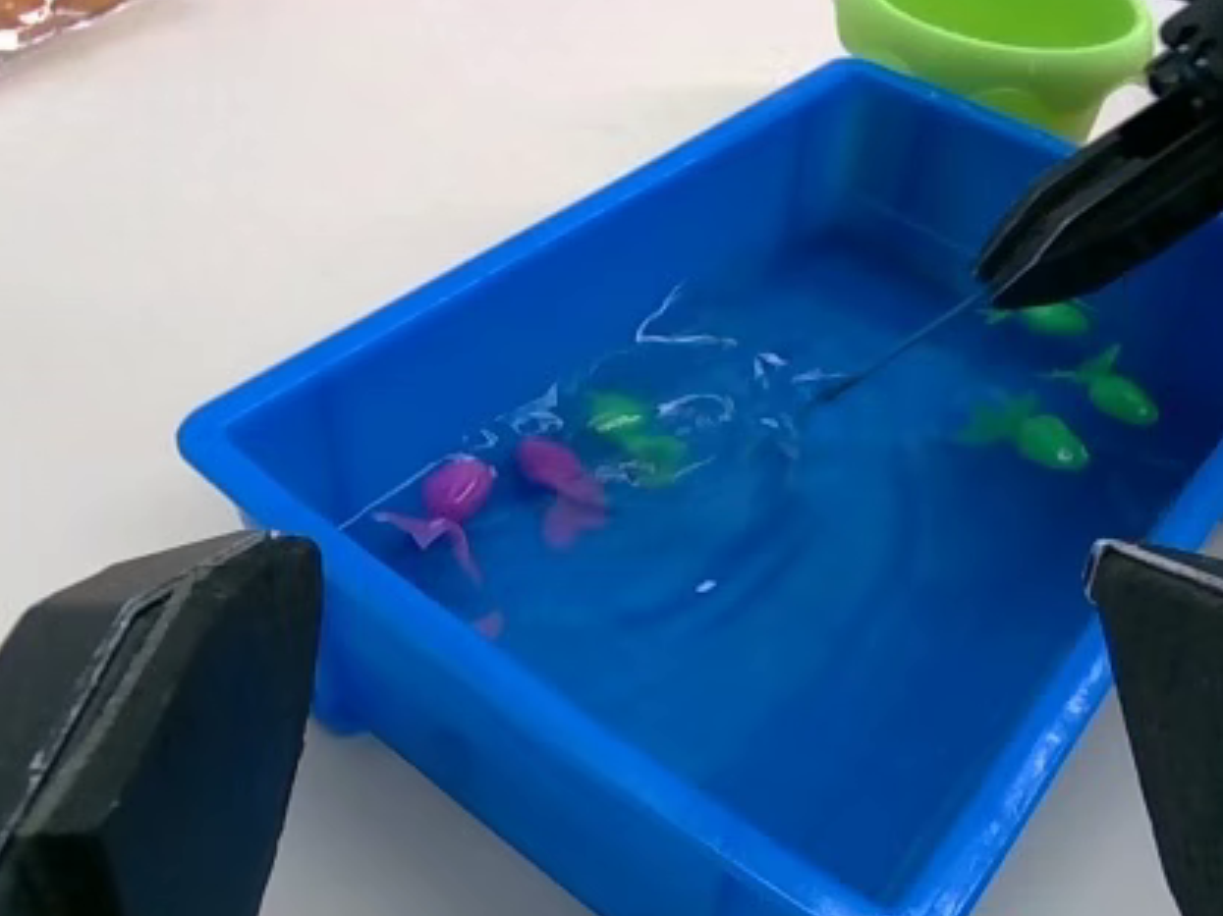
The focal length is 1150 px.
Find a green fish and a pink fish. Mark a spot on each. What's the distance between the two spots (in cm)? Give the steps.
Green fish: at (1041, 437), depth ≈ 34.2 cm
Pink fish: at (549, 466), depth ≈ 32.0 cm
Difference across the image ≈ 14.6 cm
Depth difference = 34.2 - 32.0 = 2.2 cm
Distance = √(difference across the image² + depth difference²) = √(14.6² + 2.2²) = 14.8 cm
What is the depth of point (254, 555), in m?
0.084
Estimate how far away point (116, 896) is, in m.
0.060
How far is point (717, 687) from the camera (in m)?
0.279
